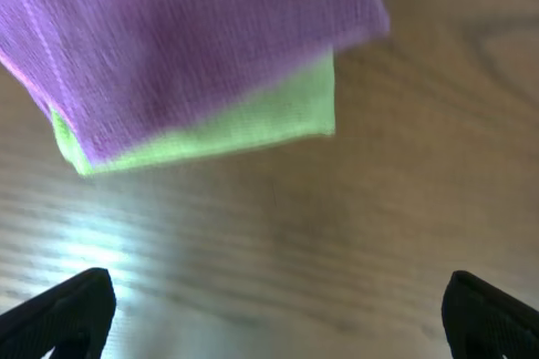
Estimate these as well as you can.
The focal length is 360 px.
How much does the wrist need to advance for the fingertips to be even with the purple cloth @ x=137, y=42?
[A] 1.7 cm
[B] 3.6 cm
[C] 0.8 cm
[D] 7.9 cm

D

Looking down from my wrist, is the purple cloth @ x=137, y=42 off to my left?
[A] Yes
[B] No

A

